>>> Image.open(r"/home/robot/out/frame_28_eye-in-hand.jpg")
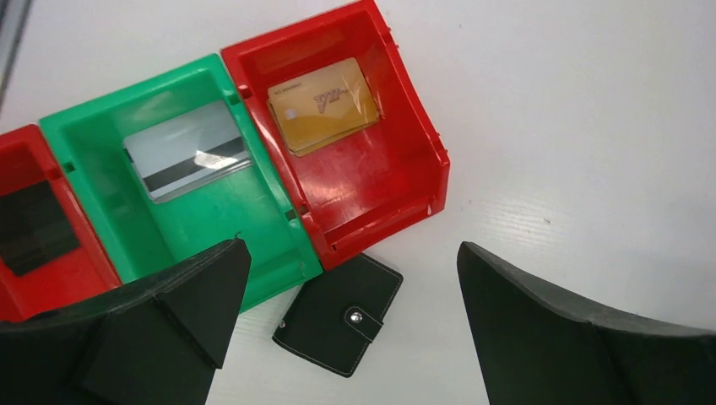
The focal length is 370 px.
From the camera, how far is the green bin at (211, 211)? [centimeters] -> 32.0 cm
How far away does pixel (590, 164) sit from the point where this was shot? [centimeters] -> 39.4 cm
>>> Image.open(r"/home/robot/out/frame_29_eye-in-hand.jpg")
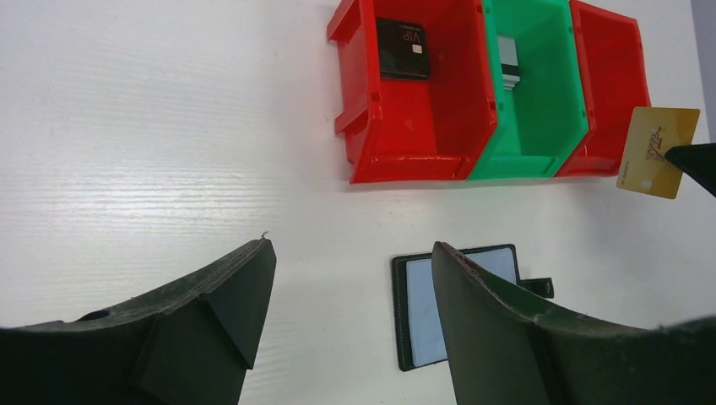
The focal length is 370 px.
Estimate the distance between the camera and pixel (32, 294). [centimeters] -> 23.3 cm
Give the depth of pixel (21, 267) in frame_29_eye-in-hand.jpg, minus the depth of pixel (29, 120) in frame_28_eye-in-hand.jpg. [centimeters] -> -6.3 cm
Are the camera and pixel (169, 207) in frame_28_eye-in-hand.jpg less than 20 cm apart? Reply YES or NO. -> NO
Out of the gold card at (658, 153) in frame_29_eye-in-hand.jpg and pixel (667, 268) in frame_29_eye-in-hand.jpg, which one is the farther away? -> pixel (667, 268) in frame_29_eye-in-hand.jpg
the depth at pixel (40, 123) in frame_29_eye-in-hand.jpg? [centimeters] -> 24.4 cm
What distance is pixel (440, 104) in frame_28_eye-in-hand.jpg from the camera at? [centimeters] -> 36.2 cm
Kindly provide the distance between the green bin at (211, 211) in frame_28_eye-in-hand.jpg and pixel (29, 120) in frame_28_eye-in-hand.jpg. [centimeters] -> 15.9 cm
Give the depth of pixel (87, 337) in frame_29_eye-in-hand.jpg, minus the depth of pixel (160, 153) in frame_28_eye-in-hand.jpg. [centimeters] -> -24.8 cm
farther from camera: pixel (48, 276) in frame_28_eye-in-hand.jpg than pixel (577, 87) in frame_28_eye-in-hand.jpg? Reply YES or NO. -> NO
